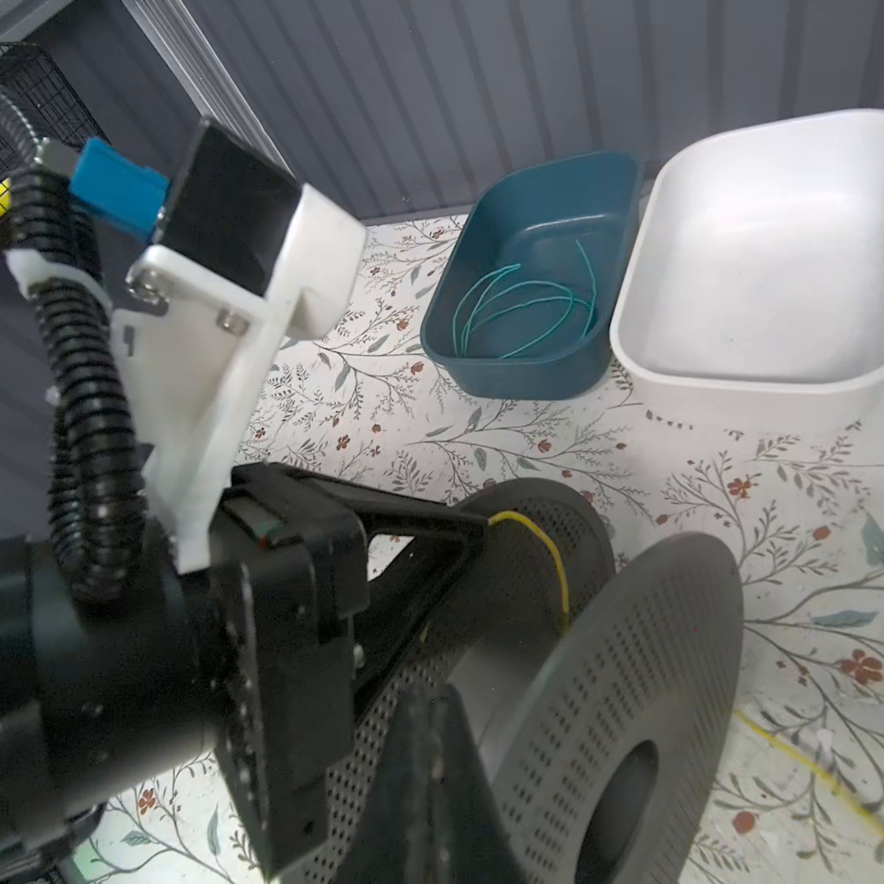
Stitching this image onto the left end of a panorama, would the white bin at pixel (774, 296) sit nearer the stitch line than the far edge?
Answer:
Yes.
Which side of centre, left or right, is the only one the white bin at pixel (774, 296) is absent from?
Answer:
Left.
